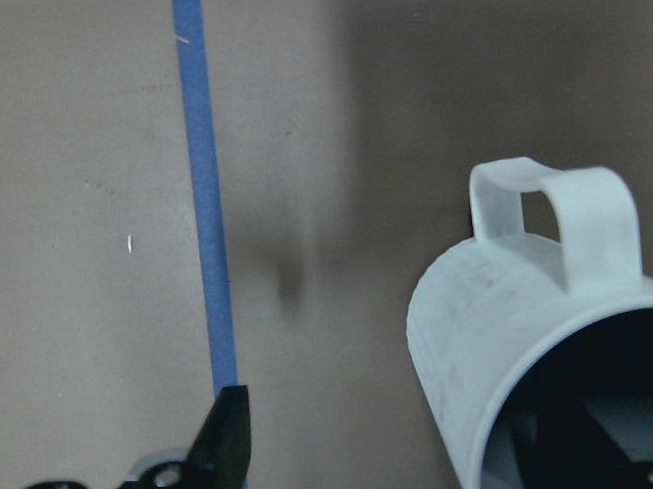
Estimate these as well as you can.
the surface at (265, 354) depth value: 225 millimeters.
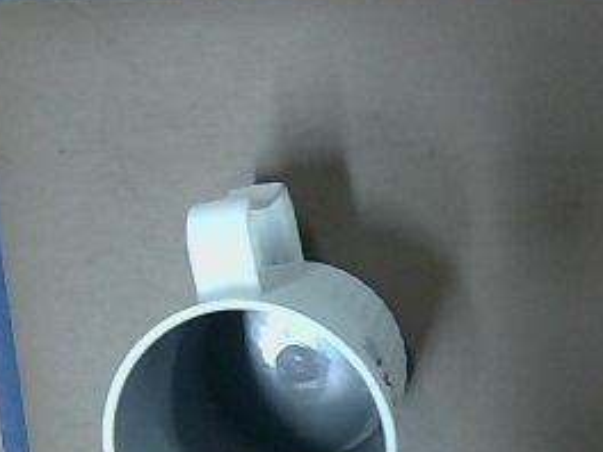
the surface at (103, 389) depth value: 409 millimeters.
